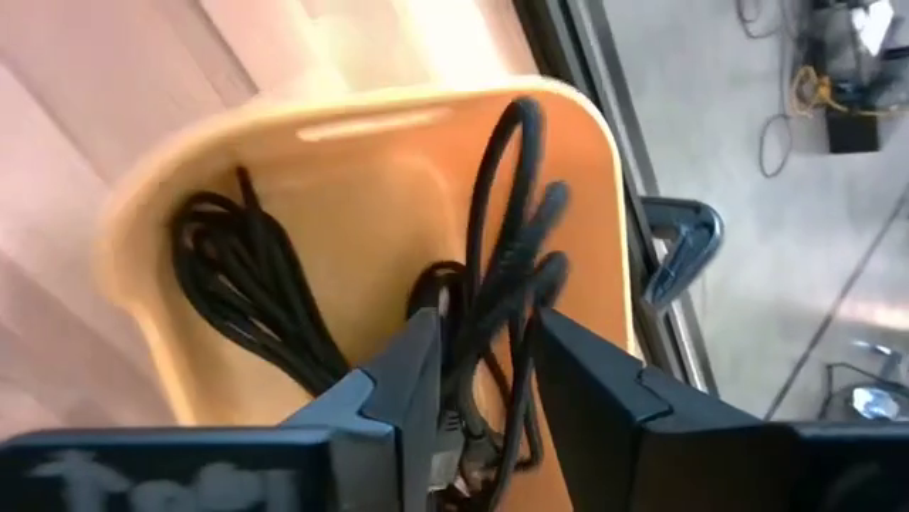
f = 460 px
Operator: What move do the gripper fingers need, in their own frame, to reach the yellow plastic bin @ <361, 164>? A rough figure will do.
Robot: Seen from the gripper's frame, the fingertips reach the yellow plastic bin @ <361, 164> by moving 5 centimetres to the left, 2 centimetres up and 9 centimetres forward.
